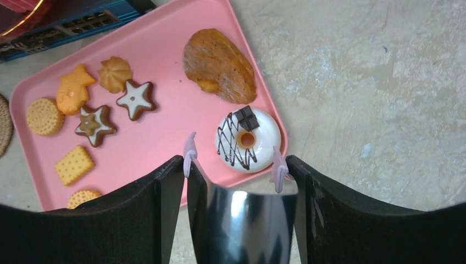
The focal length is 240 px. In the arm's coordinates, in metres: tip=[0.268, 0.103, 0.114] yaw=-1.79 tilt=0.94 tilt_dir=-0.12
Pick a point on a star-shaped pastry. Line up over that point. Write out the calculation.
Star-shaped pastry: pixel (136, 101)
Spot straight below the gripper: (248, 154)
Offset right in the picture ≈ -0.130 m
Offset up in the picture ≈ 0.060 m
Picture right, in the arm's axes = (cos(yaw), sin(yaw)) = (cos(-1.79), sin(-1.79)) = (-0.217, -0.976)
Picture up, in the arm's axes = (-sin(yaw), cos(yaw)) = (0.976, -0.217)
Move = offset right · picture right + offset up · picture up = -0.130 · (-0.217, -0.976) + 0.060 · (0.976, -0.217) = (0.087, 0.114) m
Goal = tip + move = (0.268, 0.103) + (0.087, 0.114) = (0.355, 0.217) m
Distance to move = √(0.087² + 0.114²) = 0.143 m
Lined up to begin with (within 0.02 m)? 0.143 ≥ 0.02, so no
